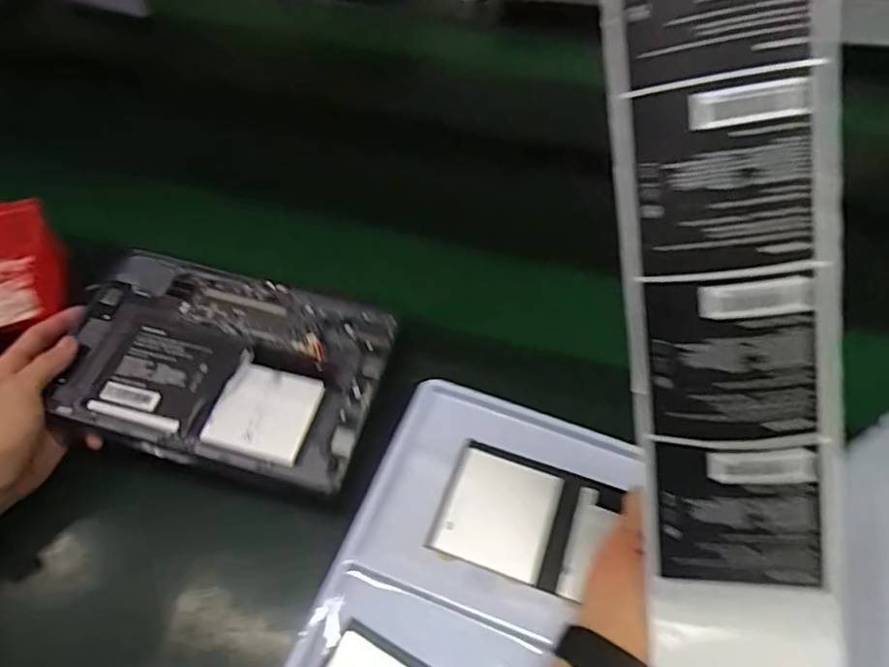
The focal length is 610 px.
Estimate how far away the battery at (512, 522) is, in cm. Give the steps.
Opposite edges: (446, 491), (597, 546)
Real size ≈ 11.8 cm
Size in the image = √((597 − 446)² + (546 − 491)²) = 161 px
Depth = focal length × real size / size in the image = 610 × 11.8 / 161 = 44.7 cm
